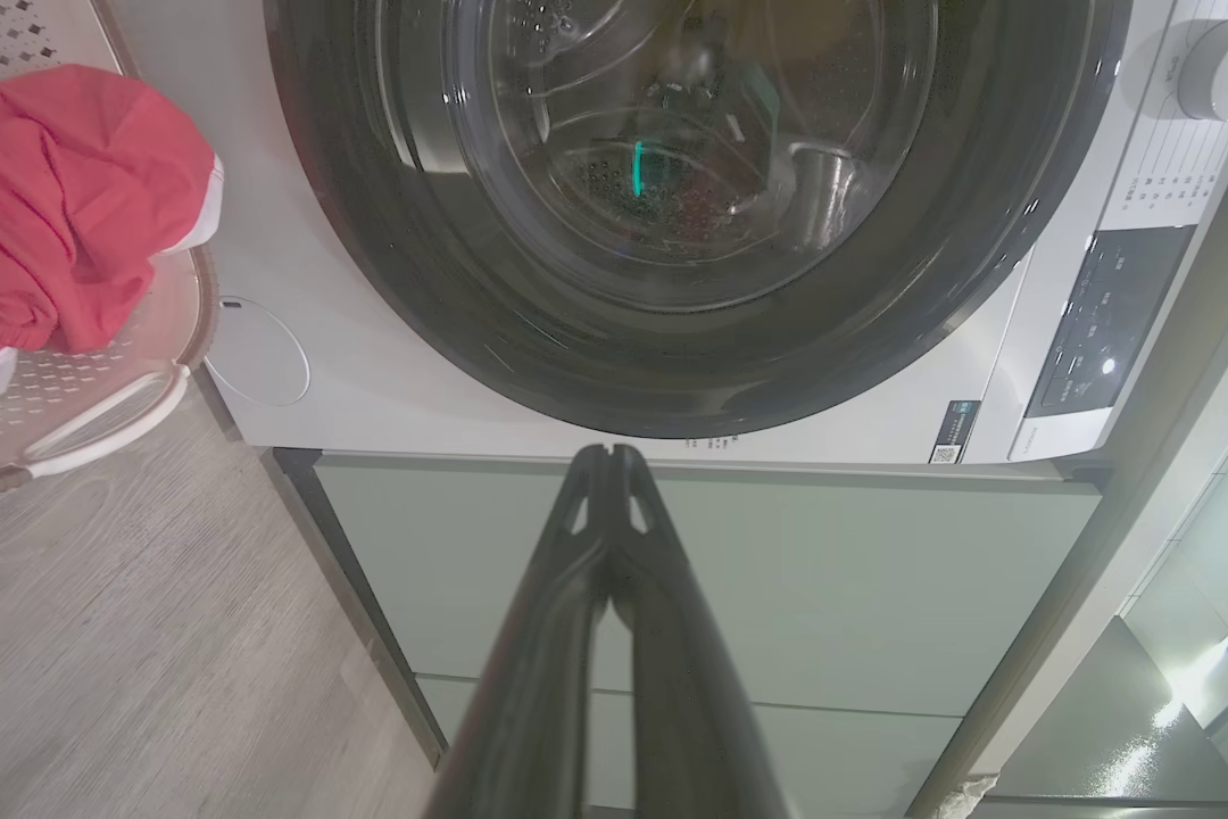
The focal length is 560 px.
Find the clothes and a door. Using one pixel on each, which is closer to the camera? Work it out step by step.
Clothes: at (23, 205), depth ≈ 30.6 cm
Door: at (693, 205), depth ≈ 43.2 cm
Compare the depths: 30.6 < 43.2
Answer: clothes
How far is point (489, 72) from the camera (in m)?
0.40
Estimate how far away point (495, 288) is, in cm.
42.4
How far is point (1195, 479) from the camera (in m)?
0.47
